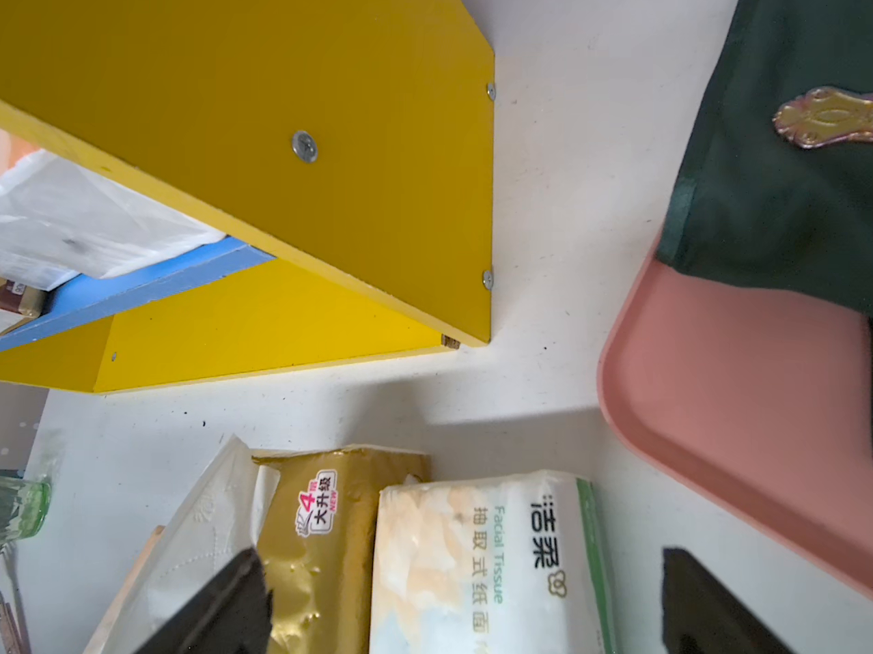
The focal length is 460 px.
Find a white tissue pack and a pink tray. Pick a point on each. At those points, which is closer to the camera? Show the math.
White tissue pack: at (490, 616), depth ≈ 16.1 cm
Pink tray: at (736, 372), depth ≈ 18.8 cm
Depths: 16.1 < 18.8
Closer: white tissue pack
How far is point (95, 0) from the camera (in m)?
0.113
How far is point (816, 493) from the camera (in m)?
0.165
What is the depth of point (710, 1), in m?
0.242
